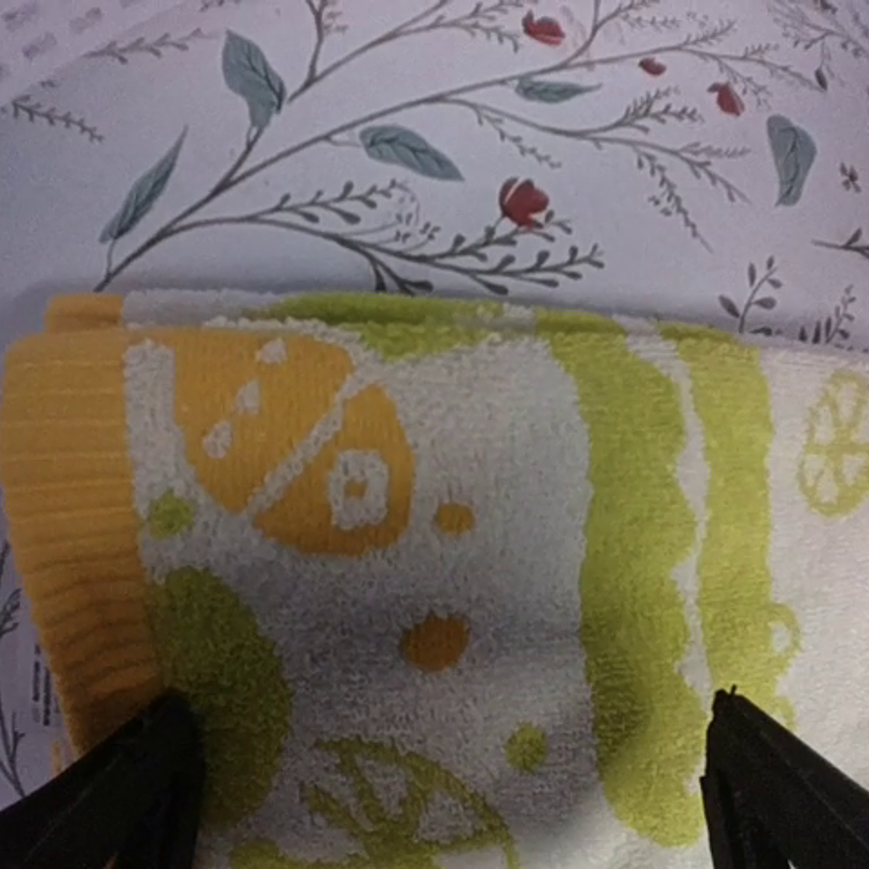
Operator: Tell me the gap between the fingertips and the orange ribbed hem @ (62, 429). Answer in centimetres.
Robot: 7.7 cm.
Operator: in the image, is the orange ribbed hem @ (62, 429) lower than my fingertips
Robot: No.
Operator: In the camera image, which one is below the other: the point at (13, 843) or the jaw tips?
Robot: The point at (13, 843).
